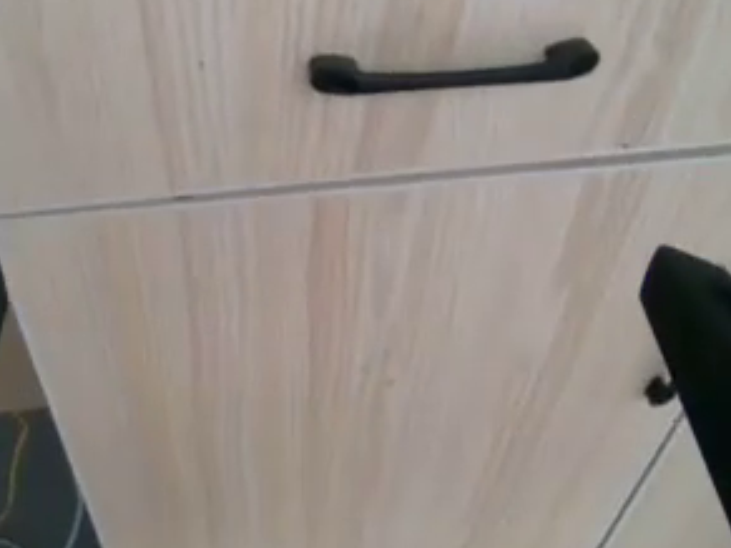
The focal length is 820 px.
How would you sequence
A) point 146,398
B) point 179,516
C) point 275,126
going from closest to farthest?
1. point 275,126
2. point 146,398
3. point 179,516

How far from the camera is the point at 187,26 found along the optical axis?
344 mm

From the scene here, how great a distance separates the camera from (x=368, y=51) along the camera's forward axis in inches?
14.88

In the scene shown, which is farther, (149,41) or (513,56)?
(513,56)

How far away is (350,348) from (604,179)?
19.2cm

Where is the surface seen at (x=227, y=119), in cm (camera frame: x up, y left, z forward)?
(7.2, 6.6, 38.7)

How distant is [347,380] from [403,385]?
0.152 feet

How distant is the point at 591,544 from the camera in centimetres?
95.0

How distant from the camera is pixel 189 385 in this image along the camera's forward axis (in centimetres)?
55.2

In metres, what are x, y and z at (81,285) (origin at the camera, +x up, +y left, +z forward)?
(-0.007, 0.161, 0.451)

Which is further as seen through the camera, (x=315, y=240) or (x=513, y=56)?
(x=315, y=240)

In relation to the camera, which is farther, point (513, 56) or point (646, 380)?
point (646, 380)

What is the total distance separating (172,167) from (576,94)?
0.671 ft

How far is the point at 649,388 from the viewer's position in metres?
0.69

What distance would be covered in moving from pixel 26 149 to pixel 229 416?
0.28m

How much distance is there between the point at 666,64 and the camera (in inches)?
16.94

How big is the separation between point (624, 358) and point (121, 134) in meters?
0.43

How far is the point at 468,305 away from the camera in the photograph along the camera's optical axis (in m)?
0.55

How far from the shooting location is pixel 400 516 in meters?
0.80

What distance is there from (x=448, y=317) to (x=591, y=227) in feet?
0.35

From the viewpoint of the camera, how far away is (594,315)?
59.6 cm

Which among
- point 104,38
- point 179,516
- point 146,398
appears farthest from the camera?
point 179,516

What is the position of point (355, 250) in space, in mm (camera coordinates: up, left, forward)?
(13, 7, 482)
